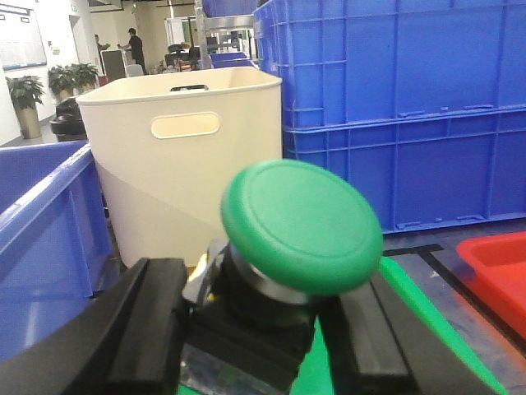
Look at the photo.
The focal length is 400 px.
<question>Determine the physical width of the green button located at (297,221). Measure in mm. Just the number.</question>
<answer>36</answer>
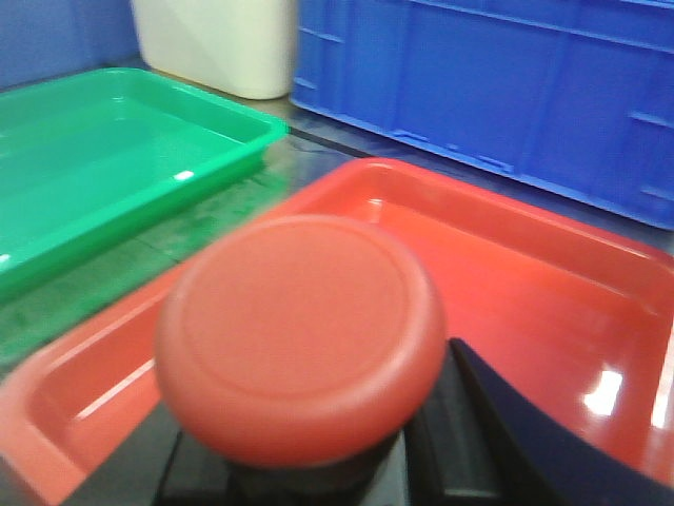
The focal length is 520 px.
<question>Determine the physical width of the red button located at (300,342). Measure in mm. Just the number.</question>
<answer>41</answer>
